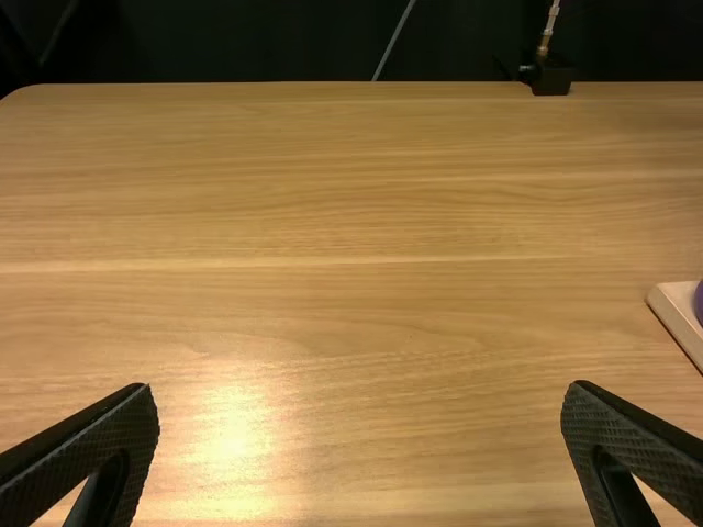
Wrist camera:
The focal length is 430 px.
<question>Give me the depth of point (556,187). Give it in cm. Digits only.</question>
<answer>38.9</answer>
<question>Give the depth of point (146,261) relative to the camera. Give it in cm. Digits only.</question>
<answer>30.9</answer>
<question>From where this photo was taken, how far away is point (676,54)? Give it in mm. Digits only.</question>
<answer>602</answer>
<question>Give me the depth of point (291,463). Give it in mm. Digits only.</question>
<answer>205</answer>
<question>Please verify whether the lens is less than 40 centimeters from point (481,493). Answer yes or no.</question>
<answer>yes</answer>
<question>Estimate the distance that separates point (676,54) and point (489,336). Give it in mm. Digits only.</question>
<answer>606</answer>
